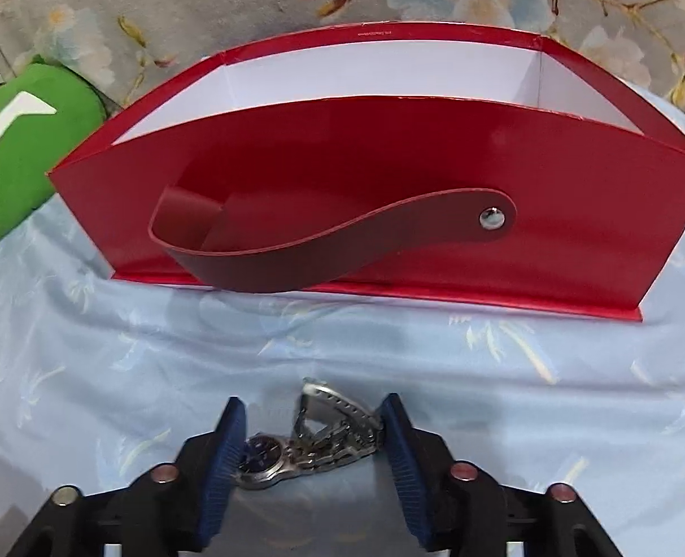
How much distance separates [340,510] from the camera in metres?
0.10

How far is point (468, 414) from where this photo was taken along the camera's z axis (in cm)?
11.6

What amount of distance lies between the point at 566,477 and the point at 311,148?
148mm

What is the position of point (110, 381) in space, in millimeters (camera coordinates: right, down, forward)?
(-118, 50, 144)

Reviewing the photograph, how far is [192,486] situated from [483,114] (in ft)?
0.43

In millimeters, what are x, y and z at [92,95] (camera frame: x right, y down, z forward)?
(-399, -323, 412)

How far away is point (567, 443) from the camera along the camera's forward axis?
100 millimetres

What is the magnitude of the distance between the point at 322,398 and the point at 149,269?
14.1cm

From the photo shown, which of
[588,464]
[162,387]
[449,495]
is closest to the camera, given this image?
[449,495]

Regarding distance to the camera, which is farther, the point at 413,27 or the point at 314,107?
the point at 413,27

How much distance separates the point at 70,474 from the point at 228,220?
0.14 metres

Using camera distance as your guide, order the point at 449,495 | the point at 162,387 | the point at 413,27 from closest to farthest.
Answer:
the point at 449,495 < the point at 162,387 < the point at 413,27

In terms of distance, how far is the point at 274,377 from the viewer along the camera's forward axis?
0.14 m

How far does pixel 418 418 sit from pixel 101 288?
0.21m

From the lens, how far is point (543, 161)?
0.326 feet

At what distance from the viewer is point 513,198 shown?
114 mm

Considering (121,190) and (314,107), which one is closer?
(314,107)

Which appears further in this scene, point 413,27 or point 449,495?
point 413,27

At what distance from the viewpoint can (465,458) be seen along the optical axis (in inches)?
4.10

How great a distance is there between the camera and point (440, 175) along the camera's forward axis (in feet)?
0.38

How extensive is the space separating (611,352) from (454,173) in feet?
0.35

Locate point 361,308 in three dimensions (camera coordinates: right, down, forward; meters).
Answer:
(0.009, 0.013, 0.155)

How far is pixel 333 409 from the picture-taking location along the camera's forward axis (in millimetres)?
119
